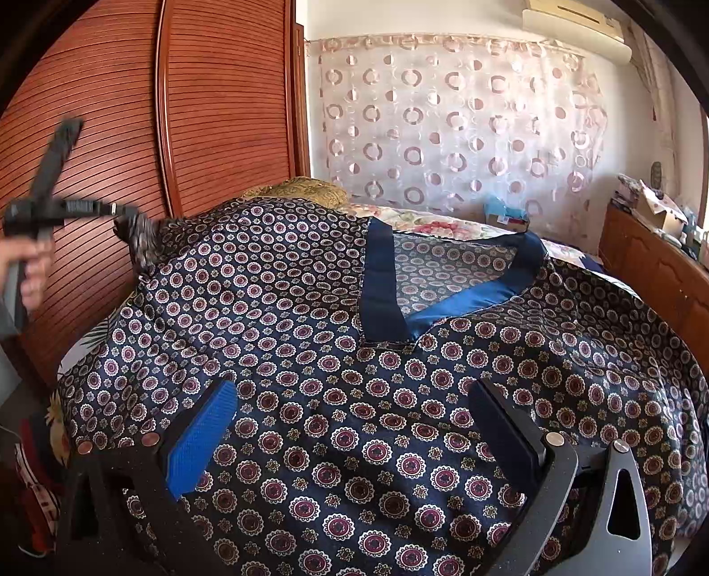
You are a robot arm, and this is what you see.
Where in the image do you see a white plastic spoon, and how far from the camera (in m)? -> I'd need a view that shows the white plastic spoon, and this one doesn't.
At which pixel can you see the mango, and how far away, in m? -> I can't see the mango here.
